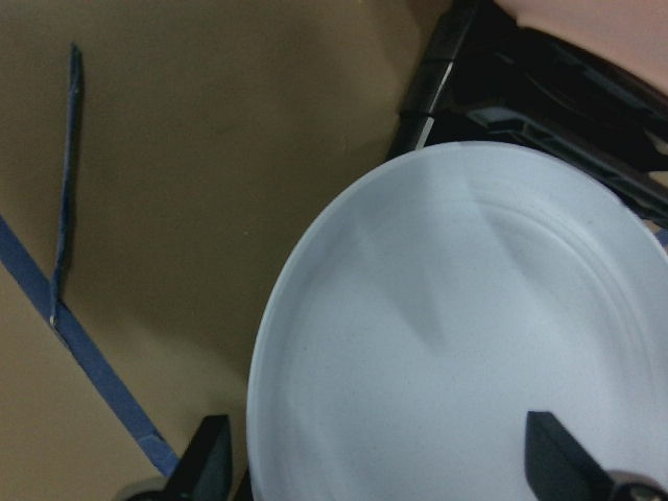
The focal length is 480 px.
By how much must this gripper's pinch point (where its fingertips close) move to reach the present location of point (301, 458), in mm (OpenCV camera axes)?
(-26, 20, 20)

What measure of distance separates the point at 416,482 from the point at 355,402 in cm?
4.7

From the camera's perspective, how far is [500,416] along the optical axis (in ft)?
0.70

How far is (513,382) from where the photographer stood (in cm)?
21.5

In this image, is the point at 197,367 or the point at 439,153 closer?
the point at 439,153

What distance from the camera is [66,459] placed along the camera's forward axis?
18.7 cm

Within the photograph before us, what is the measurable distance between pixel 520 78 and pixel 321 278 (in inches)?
4.40

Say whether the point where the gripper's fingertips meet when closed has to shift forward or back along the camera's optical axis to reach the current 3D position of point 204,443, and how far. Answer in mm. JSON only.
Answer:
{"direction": "back", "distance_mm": 32}

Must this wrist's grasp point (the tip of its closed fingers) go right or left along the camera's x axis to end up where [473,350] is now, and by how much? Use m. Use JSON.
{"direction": "right", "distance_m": 0.046}

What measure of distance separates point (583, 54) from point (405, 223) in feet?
0.30

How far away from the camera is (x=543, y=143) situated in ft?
0.55

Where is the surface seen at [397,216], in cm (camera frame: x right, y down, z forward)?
(2.3, -1.3, 18.6)

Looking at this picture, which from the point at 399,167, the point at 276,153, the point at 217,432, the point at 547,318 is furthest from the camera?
the point at 547,318

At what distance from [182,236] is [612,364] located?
0.20 meters

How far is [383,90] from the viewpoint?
0.20 m

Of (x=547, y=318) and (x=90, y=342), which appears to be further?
(x=547, y=318)

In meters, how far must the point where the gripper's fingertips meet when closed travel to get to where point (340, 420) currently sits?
0.03

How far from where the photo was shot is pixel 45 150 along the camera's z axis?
17.3cm

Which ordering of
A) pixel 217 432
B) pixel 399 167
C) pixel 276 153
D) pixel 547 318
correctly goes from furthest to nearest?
pixel 547 318 > pixel 276 153 > pixel 399 167 > pixel 217 432

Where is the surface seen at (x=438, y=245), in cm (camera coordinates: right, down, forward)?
(4.1, -0.2, 19.8)

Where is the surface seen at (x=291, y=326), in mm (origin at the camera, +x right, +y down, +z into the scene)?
(-17, 28, 175)

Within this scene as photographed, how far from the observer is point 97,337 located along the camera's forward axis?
7.32 inches

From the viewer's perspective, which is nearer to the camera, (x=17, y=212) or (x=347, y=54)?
(x=17, y=212)

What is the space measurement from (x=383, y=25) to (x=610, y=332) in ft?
0.55

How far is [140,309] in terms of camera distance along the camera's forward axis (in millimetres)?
189

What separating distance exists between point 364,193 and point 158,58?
92 millimetres

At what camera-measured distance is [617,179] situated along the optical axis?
17.9 centimetres
